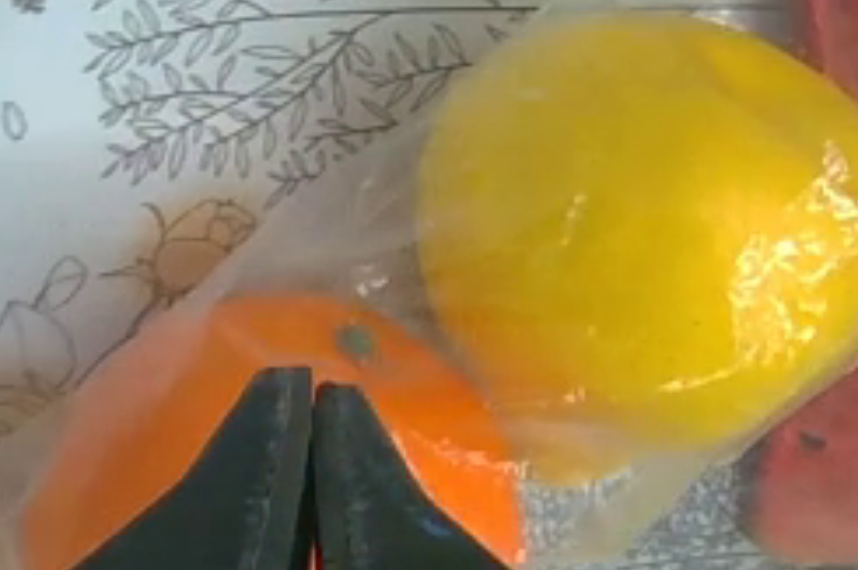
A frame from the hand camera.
[request] Would a 31mm gap between the fingers be too small for the yellow fruit near (667, 218)?
[reply] yes
[request] Which side of the image should the yellow fruit near (667, 218) move toward to become horizontally centred?
[reply] left
